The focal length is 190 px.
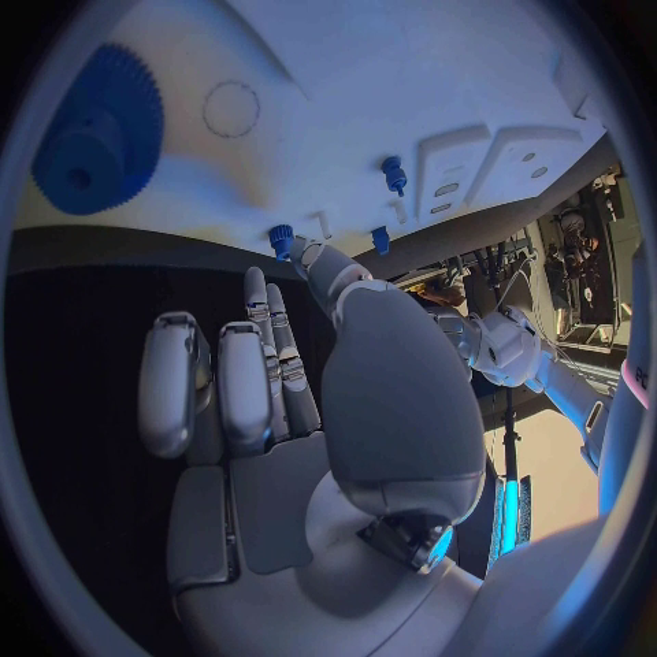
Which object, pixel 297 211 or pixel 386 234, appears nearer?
pixel 297 211

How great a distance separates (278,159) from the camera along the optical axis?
8.4 centimetres

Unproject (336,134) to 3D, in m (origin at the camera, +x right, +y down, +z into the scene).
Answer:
(0.007, -0.082, 0.078)

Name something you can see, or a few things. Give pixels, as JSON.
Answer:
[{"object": "task board", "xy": [411, 82]}, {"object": "blue gear", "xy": [97, 133]}]

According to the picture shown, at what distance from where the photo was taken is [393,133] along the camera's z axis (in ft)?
0.26

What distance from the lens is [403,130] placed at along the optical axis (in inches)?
3.09

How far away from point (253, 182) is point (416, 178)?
0.12 meters

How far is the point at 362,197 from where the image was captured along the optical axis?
0.467 feet

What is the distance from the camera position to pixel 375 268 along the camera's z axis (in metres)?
0.43

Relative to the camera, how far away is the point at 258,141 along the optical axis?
0.226 ft

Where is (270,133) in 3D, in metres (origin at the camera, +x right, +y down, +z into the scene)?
(-0.025, -0.074, 0.067)

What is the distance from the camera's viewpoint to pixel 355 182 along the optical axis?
12.1cm

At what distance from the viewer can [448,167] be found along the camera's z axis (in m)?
0.10

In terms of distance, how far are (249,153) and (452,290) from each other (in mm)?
1655

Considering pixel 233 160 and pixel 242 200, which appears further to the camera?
pixel 242 200

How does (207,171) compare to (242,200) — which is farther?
(242,200)

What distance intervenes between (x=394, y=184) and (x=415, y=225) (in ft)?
0.45

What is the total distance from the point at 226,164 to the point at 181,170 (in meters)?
0.02
